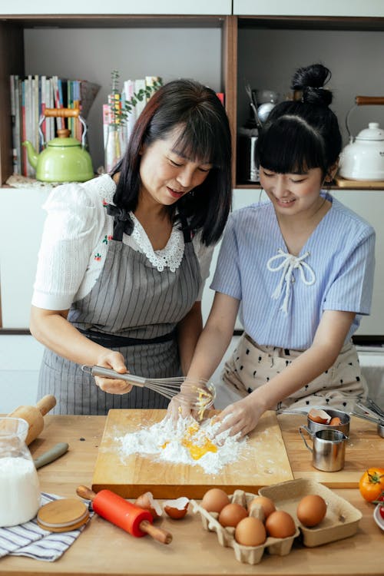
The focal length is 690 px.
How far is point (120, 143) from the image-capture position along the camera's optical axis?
303cm

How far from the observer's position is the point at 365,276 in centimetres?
179

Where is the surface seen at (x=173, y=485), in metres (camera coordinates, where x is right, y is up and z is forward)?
(-0.03, -0.36, 1.27)

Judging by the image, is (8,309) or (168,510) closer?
(168,510)

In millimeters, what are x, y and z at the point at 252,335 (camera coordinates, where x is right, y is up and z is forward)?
(167, -131, 1917)

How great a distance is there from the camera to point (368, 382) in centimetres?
224

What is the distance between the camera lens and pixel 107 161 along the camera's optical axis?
3051mm

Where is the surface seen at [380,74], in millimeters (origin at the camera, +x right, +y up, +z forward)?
(885, 1004, 3250)

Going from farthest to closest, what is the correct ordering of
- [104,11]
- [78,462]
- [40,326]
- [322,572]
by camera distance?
[104,11] > [40,326] > [78,462] > [322,572]

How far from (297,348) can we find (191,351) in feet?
0.95

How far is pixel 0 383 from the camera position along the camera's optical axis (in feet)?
10.0

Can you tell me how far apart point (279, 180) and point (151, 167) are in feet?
1.10

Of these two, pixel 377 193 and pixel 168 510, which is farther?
pixel 377 193

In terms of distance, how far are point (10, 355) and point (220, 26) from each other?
1.75 meters

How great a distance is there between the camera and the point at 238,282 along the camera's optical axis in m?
1.93

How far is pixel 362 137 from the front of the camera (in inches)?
116

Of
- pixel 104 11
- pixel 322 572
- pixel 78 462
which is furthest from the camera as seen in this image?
pixel 104 11

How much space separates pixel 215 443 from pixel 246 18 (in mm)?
1992

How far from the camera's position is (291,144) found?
5.58 feet

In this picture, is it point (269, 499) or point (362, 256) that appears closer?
point (269, 499)

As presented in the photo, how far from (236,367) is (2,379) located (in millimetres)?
1468

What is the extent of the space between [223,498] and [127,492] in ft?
0.69

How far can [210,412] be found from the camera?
1.59 metres
